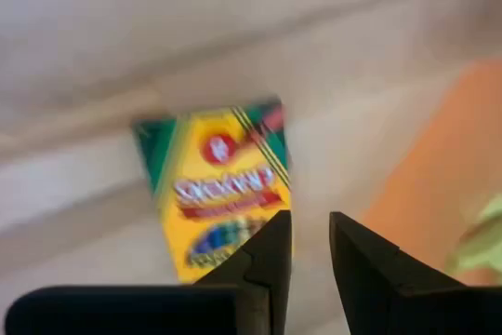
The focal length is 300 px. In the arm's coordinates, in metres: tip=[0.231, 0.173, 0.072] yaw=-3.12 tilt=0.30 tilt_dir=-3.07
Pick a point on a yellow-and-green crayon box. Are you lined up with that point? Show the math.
Yellow-and-green crayon box: pixel (213, 150)
Where the gripper would land: (268, 170)
Offset right in the image ≈ -0.029 m
Offset up in the image ≈ 0.014 m
Image right, in the arm's axes = (cos(yaw), sin(yaw)) = (cos(-3.12), sin(-3.12)) = (-1.000, -0.022)
Image up, in the arm's axes = (-sin(yaw), cos(yaw)) = (0.022, -1.000)
Move = offset right × image right + offset up × image up = -0.029 × (-1.000, -0.022) + 0.014 × (0.022, -1.000) = (0.029, -0.013) m
Target = tip + move = (0.231, 0.173) + (0.029, -0.013) = (0.260, 0.160) m
Length of the move = √(0.029² + (-0.013)²) = 0.032 m
Lined up (within 0.02 m)? 0.032 ≥ 0.02, so no
